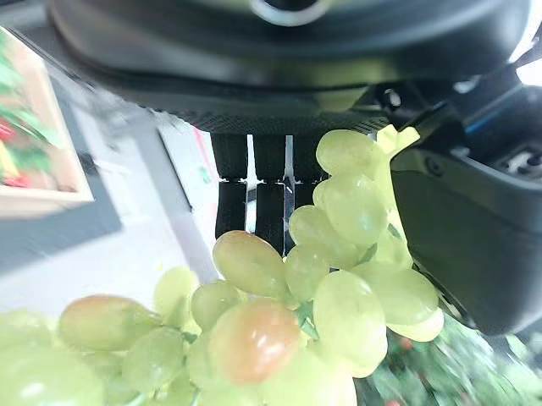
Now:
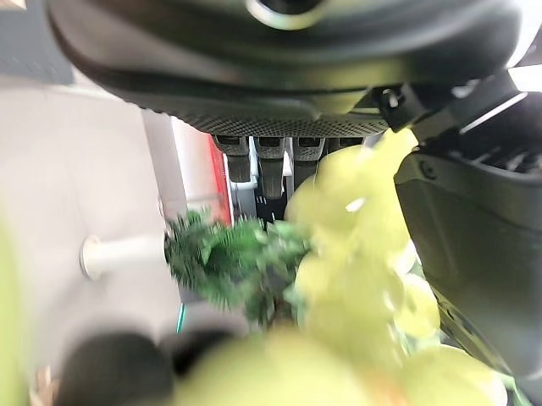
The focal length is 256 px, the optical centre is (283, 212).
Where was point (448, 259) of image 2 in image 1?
on the gripper
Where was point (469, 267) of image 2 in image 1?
on the gripper
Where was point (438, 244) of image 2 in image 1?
on the gripper
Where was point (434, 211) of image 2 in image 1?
on the gripper
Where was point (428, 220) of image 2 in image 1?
on the gripper
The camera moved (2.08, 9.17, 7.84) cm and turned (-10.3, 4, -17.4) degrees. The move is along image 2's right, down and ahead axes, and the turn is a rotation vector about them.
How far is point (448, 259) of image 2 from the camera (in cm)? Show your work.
Match in image 1: it moves with the camera, so can't triangulate
Estimated depth ≈ 6.7 cm
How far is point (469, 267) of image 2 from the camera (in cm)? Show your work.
Match in image 1: it moves with the camera, so can't triangulate
Estimated depth ≈ 6.2 cm
